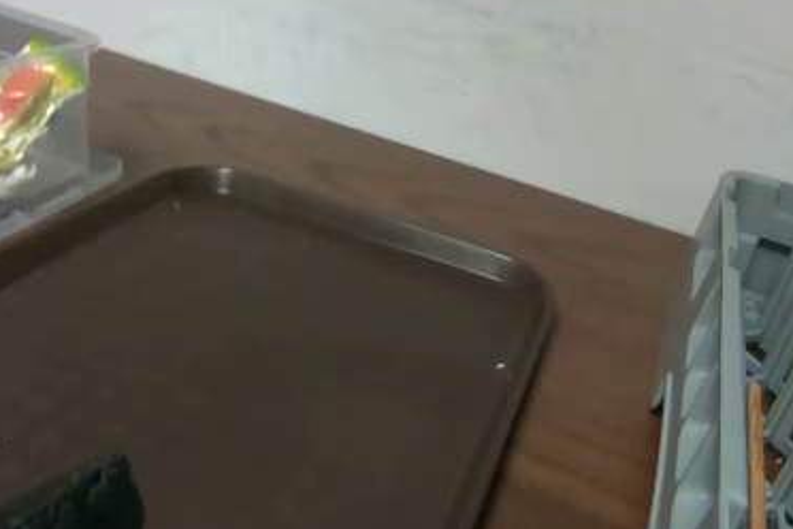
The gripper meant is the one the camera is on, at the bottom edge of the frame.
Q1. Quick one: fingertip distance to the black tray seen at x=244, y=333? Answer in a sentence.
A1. That's about 310mm.

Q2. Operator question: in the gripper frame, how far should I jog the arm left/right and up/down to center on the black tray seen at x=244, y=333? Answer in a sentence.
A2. The gripper should go 124mm left and 126mm down.

